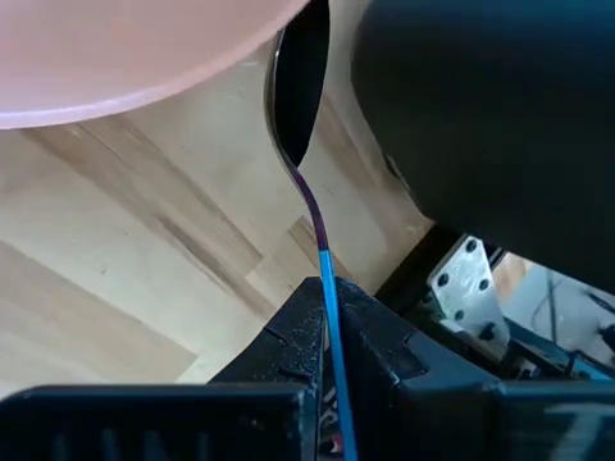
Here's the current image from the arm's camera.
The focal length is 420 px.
Need depth of the surface at (x=254, y=400) from the camera. -> 34 mm
Estimate the distance from the camera to the surface at (x=470, y=178). -> 182 mm
Given the surface at (x=309, y=365) and the surface at (x=145, y=188), return the one closer to the camera. -> The surface at (x=309, y=365)
Is distance camera to the surface at (x=534, y=159) smaller than 90 mm? True or false? -> False
Which object lies further away from the lens, the surface at (x=359, y=442) or the surface at (x=19, y=140)? -> The surface at (x=19, y=140)
From the surface at (x=470, y=178), how far is the surface at (x=534, y=159)? -> 39 mm
